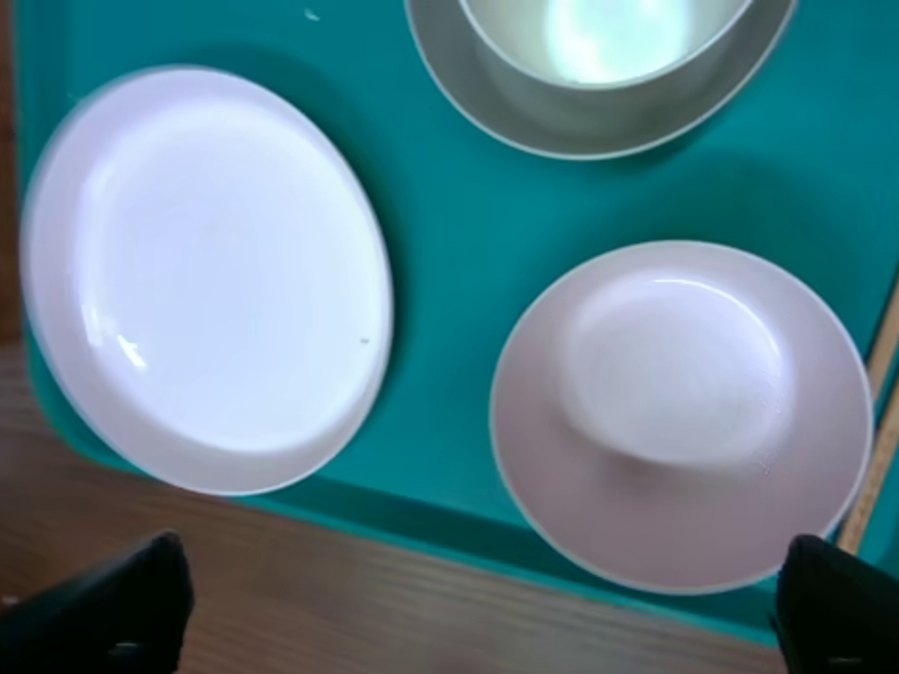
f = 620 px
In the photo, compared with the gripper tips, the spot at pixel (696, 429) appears higher.
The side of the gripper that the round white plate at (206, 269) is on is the left.
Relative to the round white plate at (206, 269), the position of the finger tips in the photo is lower.
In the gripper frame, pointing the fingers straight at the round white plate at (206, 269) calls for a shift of 5.3 inches left and 0.8 inches down.
